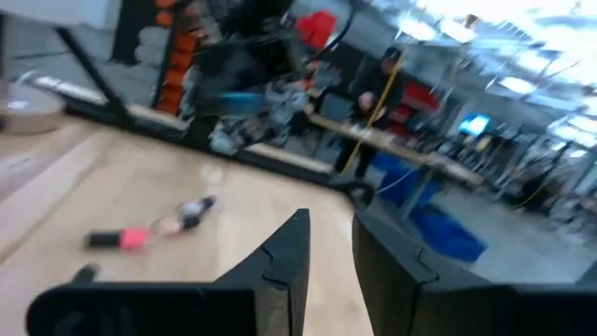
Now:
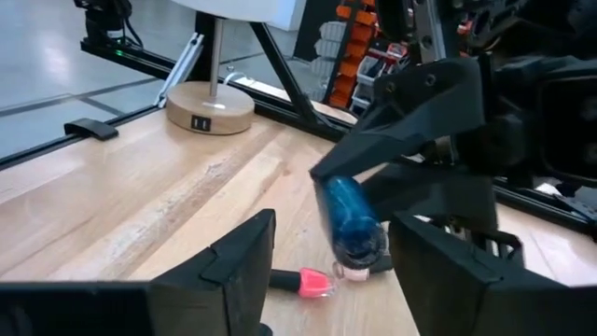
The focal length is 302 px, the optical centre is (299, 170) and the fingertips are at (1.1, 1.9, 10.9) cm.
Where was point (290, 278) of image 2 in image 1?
[113, 236]
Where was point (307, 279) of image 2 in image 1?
[130, 236]
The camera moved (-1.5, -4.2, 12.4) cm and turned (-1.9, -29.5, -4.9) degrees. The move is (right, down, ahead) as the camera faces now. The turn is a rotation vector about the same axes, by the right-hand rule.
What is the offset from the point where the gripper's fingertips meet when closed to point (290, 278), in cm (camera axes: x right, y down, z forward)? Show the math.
Same point in image 1: (113, 236)
Lens distortion: small
Corrected for the turn = (113, 236) rotated by (1.9, 29.5, 4.9) degrees = (285, 209)
Disparity in y = 209 - 278 = -69 px
Pixels from centre = 209 - 170 = 39 px
Depth = (focal length * move down - pixels from centre * move ahead) / disparity = (302 * (-4.2) - 39 * 12.4) / (-69) = (-1268.4 - 483.6) / (-69) = -1752 / (-69) = 25.4 cm
Right of the camera = (x - centre x) * depth / focal length = (290 - 299) * 25.4 / 302 = -0.8 cm
Down from the camera = (y - centre y) * depth / focal length = (278 - 170) * 25.4 / 302 = 9.1 cm
Offset = (right, down, depth) - fingertips = (-0.8, 9.1, 25.4) - (1.1, 1.9, 10.9) = (-1.9, 7.2, 14.5) cm
Would the fingertips close on that exact spot? no
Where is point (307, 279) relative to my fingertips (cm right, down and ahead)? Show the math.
Same point in image 1: (130, 236)
Lens distortion: small
Corrected for the turn = (130, 236) rotated by (1.9, 29.5, 4.9) degrees = (297, 211)
Disparity in y = 211 - 279 = -68 px
Pixels from centre = 211 - 170 = 41 px
Depth = (focal length * move down - pixels from centre * move ahead) / disparity = (302 * (-4.2) - 41 * 12.4) / (-68) = (-1268.4 - 508.4) / (-68) = -1776.8 / (-68) = 26.1 cm
Right of the camera = (x - centre x) * depth / focal length = (307 - 299) * 26.1 / 302 = 0.7 cm
Down from the camera = (y - centre y) * depth / focal length = (279 - 170) * 26.1 / 302 = 9.4 cm
Offset = (right, down, depth) - fingertips = (0.7, 9.4, 26.1) - (1.1, 1.9, 10.9) = (-0.4, 7.5, 15.2) cm
Would the fingertips close on that exact spot? no
